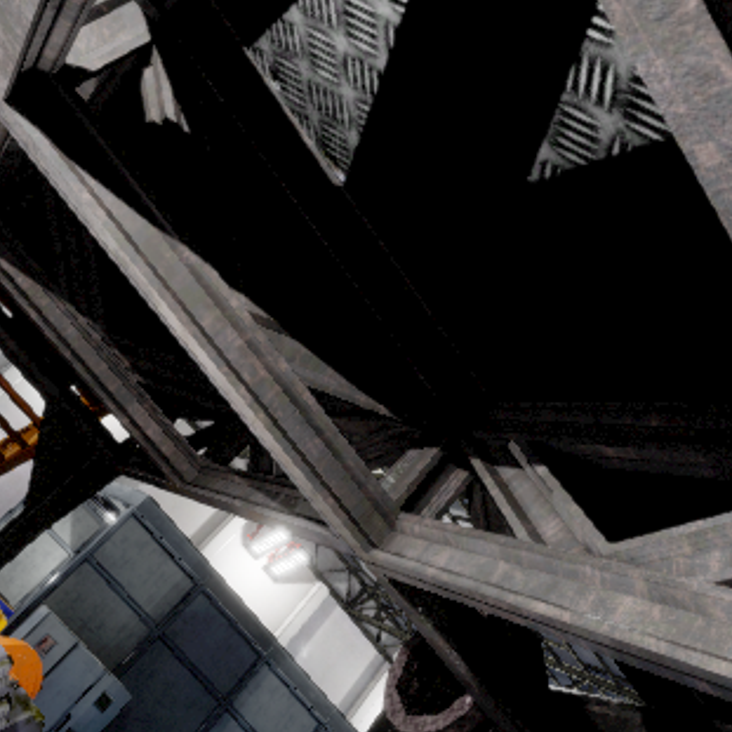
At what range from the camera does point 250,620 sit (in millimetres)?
15459

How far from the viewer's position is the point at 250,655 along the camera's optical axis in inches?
611

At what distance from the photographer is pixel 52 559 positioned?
68.6ft

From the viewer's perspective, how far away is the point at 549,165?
2028 millimetres

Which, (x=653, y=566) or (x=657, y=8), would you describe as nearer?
(x=657, y=8)

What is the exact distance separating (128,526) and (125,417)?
10677mm

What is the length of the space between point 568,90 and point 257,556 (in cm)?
2519

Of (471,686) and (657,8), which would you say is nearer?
(657,8)

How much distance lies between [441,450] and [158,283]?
1.25m

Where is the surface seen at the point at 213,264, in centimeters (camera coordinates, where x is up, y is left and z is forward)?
(36, 52, 255)

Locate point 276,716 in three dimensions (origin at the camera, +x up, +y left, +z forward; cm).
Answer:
(-668, 170, 1577)

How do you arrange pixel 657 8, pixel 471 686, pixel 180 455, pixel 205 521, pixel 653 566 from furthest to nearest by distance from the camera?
pixel 205 521, pixel 180 455, pixel 471 686, pixel 653 566, pixel 657 8

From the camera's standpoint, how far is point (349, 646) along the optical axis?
2762 cm

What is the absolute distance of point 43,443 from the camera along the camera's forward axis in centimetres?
597

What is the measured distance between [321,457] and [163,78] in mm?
1413

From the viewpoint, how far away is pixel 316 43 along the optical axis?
2320mm

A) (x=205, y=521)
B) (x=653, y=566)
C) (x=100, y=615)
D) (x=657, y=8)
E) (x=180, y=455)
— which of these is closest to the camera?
(x=657, y=8)

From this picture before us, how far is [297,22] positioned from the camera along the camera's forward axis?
2310 millimetres

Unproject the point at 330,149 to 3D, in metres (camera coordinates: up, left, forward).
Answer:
(0.80, 0.13, 2.67)

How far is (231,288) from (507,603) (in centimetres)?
132

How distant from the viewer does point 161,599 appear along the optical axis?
1463 cm

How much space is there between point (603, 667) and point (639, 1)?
1944cm
